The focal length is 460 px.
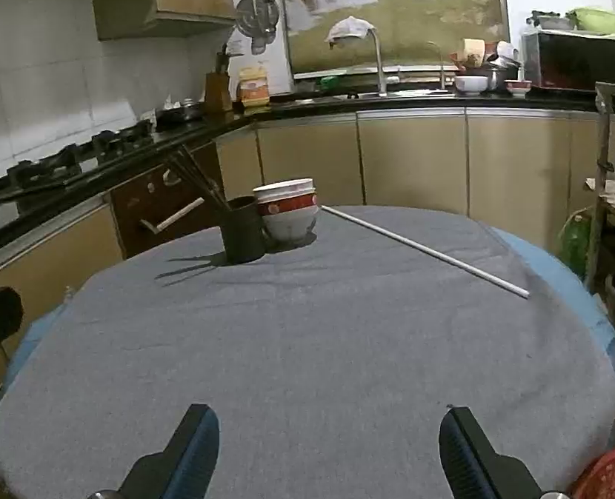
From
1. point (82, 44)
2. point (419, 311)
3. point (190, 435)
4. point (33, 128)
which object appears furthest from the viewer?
point (82, 44)

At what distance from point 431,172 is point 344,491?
1.564m

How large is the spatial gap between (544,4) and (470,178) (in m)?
1.079

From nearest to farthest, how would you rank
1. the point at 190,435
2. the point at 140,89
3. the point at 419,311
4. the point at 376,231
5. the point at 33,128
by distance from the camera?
1. the point at 190,435
2. the point at 419,311
3. the point at 376,231
4. the point at 33,128
5. the point at 140,89

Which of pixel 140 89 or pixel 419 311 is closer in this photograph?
pixel 419 311

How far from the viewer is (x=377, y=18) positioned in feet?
6.843

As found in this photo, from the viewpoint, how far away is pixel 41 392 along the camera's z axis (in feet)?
1.668

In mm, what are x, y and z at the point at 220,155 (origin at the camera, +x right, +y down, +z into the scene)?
(-324, -355, 1659)

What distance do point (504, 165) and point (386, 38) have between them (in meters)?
0.947

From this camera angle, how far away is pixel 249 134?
6.050ft

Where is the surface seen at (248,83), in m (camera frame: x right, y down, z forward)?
(-0.313, -0.881, 2.284)

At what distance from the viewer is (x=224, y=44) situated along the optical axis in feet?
7.409

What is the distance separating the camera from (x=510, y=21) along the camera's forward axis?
1.886 m

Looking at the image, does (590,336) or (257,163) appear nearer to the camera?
(590,336)

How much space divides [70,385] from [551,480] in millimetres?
563

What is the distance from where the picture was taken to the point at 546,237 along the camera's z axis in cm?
170.8

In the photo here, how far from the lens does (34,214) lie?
79.2cm

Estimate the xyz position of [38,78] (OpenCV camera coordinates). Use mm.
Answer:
(-981, -644, 1372)

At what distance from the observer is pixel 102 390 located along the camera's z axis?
50.9 centimetres

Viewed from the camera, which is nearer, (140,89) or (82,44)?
(82,44)

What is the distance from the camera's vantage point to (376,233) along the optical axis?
859 millimetres

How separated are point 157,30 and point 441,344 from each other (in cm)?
192.3

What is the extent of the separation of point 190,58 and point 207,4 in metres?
0.467
